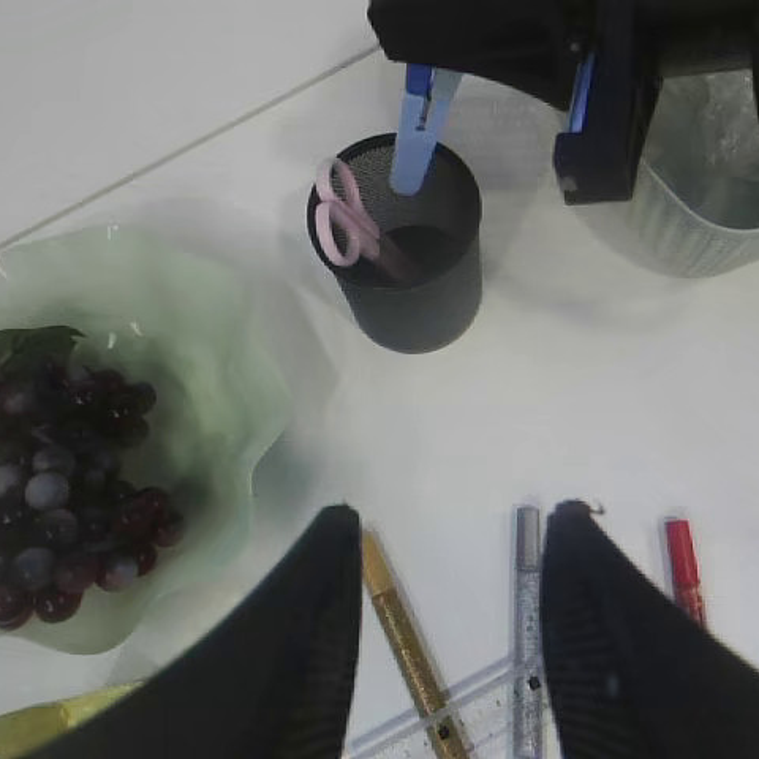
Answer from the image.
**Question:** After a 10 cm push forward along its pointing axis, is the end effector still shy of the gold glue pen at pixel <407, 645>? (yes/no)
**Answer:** yes

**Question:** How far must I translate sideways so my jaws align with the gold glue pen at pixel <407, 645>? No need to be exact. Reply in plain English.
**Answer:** Taken left-right from the claw, the gold glue pen at pixel <407, 645> is located 2 cm to the left.

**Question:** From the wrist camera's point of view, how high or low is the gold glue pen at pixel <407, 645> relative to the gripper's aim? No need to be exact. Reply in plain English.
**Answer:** The TCP, moving up or down in the tool frame to center on the gold glue pen at pixel <407, 645>, needs to go 21 cm down.

